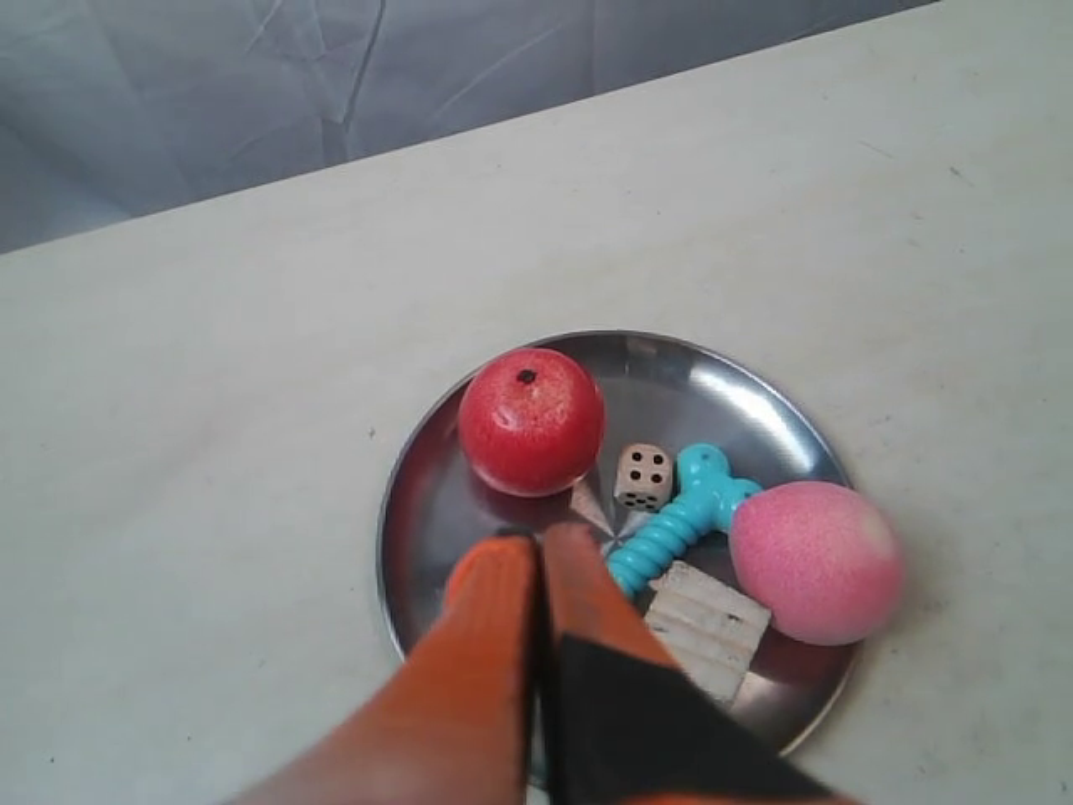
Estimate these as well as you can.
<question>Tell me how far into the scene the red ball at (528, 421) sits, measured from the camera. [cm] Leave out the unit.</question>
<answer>42.6</answer>
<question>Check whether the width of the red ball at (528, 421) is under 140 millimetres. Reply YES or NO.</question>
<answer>YES</answer>
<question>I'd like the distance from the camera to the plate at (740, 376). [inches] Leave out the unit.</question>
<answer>19.8</answer>
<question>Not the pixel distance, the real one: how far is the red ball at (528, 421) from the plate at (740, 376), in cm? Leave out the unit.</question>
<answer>15.1</answer>
